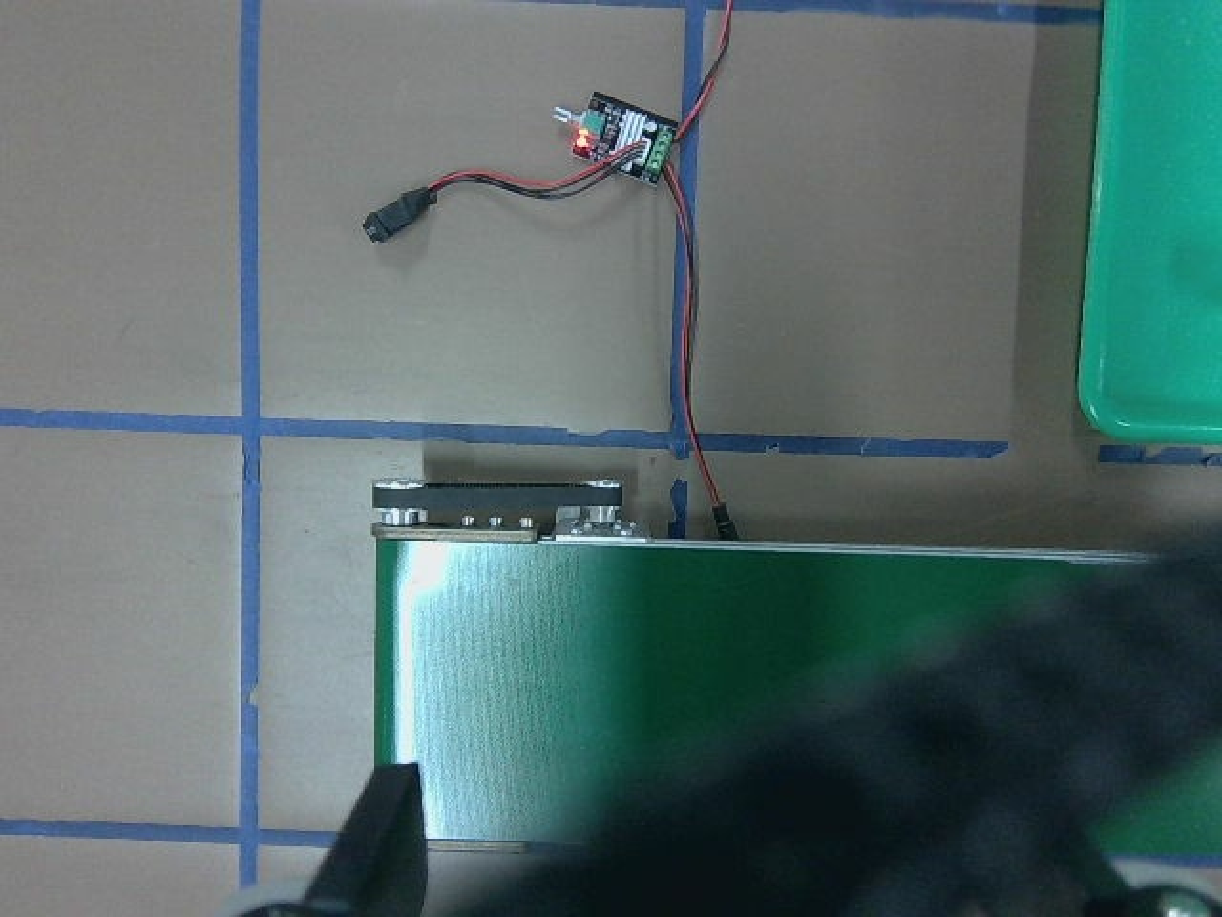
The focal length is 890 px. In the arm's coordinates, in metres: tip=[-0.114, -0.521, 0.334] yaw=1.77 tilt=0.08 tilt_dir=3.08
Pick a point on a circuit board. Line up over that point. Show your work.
Circuit board: pixel (613, 125)
Going straight down, the gripper lands at: (636, 559)
Gap right in the image ≈ -0.005 m
Gap up in the image ≈ 0.227 m
Image right, in the arm's axes = (cos(yaw), sin(yaw)) = (cos(1.77), sin(1.77)) = (-0.198, 0.980)
Image up, in the arm's axes = (-sin(yaw), cos(yaw)) = (-0.980, -0.198)
Move = gap right * image right + gap up * image up = -0.005 * (-0.198, 0.980) + 0.227 * (-0.980, -0.198) = (-0.221, -0.050) m
Target = tip + move = (-0.114, -0.521) + (-0.221, -0.050) = (-0.335, -0.571) m
Distance to move = sqrt((-0.221)^2 + (-0.050)^2) = 0.227 m
Lined up before the move (within 0.02 m)? 0.227 >= 0.02, so no
